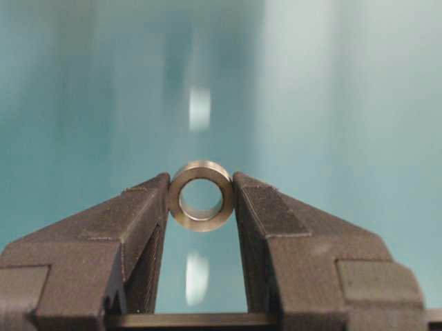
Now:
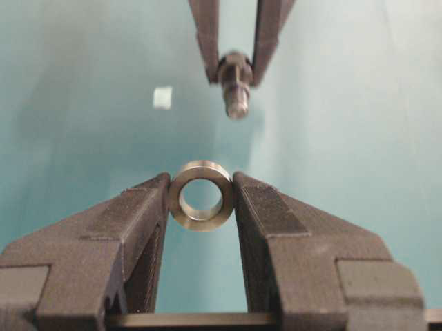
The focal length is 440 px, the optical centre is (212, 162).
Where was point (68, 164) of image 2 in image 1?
[119, 99]
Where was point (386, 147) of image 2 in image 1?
out of view
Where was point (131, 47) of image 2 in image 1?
out of view
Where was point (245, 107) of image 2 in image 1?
moved
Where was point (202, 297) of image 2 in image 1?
hidden
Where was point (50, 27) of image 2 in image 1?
out of view
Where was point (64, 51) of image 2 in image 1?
out of view
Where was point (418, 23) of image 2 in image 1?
out of view
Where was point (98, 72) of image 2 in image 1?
out of view
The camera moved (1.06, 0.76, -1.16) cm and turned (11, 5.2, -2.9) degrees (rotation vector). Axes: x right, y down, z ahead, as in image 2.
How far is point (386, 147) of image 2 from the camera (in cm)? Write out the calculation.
Same point in image 1: out of view, so can't triangulate
Estimated depth ≈ 31.5 cm
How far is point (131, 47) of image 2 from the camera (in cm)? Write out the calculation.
Same point in image 1: out of view, so can't triangulate
Estimated depth ≈ 32.1 cm
